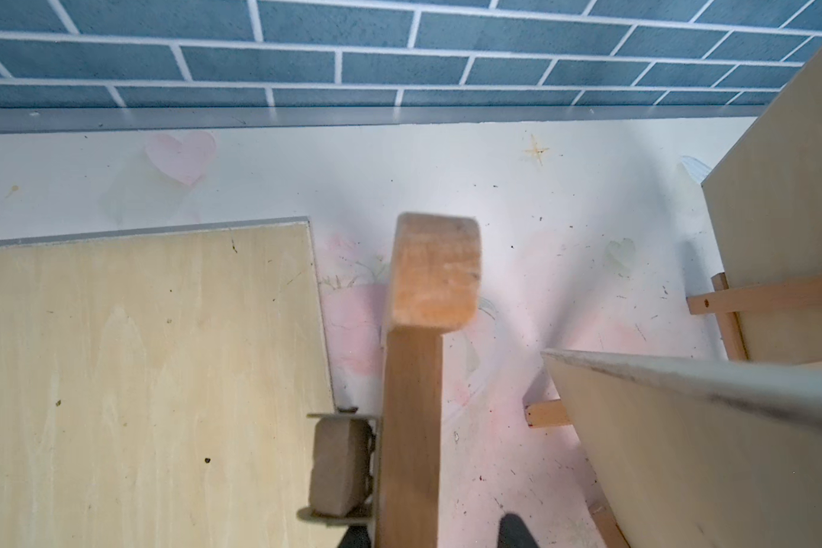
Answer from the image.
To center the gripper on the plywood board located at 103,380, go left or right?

left

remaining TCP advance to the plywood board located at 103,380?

16.0 cm

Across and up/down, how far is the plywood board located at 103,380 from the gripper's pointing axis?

23.0 cm left, 8.5 cm down

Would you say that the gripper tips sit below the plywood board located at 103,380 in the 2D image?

yes

